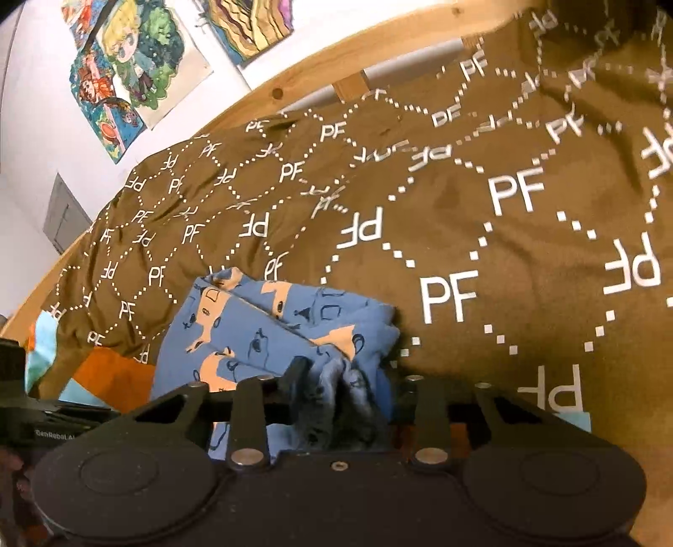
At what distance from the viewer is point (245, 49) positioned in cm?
40.9

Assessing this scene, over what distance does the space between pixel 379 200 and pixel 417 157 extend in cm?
4.5

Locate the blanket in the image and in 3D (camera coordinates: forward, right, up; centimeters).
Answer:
(462, 210), at (16.1, 6.8, 4.4)

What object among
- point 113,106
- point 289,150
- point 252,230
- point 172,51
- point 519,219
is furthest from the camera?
point 113,106

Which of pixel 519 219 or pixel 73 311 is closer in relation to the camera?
pixel 519 219

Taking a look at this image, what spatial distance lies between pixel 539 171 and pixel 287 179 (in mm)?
296

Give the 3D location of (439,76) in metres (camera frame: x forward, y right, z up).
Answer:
(0.280, 0.110, 0.238)

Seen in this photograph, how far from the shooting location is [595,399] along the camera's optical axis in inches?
3.57

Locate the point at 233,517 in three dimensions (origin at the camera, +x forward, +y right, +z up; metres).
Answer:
(0.039, -0.017, -0.037)

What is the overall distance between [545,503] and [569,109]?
0.727 ft

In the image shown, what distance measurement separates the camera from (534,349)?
0.123m

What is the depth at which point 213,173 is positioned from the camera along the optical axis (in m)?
0.392

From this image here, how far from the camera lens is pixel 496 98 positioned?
0.219 meters

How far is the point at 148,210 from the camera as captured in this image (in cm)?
41.6

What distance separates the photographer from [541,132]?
154mm

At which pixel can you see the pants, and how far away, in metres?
(252, 332), 0.190 metres

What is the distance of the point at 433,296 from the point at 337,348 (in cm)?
5.7

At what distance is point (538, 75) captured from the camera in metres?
0.188
